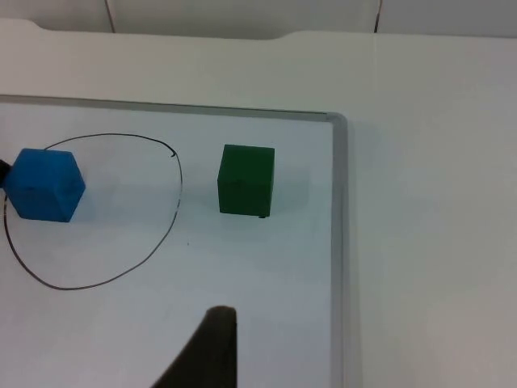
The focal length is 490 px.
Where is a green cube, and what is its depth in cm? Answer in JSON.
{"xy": [246, 180], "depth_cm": 44.9}
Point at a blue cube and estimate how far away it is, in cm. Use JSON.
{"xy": [44, 184], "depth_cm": 44.5}
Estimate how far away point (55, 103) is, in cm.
60.8
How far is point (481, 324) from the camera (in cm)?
41.0
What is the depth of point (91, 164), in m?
0.537
